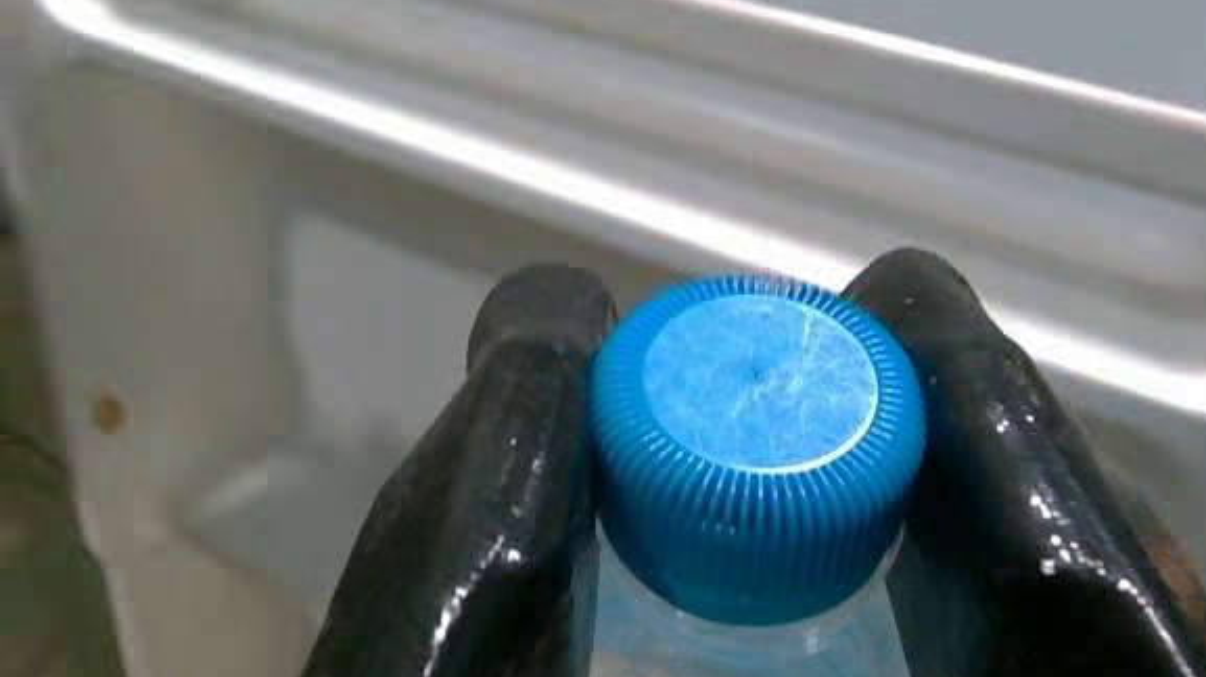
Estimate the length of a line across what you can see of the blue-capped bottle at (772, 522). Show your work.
Actual span ≈ 2.5 cm
Edges: (600, 522), (899, 522)
Span in pixels = 899 − 600 = 299 px
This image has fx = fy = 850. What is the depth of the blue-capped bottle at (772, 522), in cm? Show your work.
Depth = focal length × actual span ÷ span in pixels = 850 × 2.5 ÷ 299 = 7.1 cm
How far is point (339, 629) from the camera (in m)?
0.06
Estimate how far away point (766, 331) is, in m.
0.08
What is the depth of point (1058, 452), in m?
0.06
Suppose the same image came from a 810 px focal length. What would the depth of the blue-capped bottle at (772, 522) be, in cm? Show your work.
Depth = focal length × actual span ÷ span in pixels = 810 × 2.5 ÷ 299 = 6.8 cm
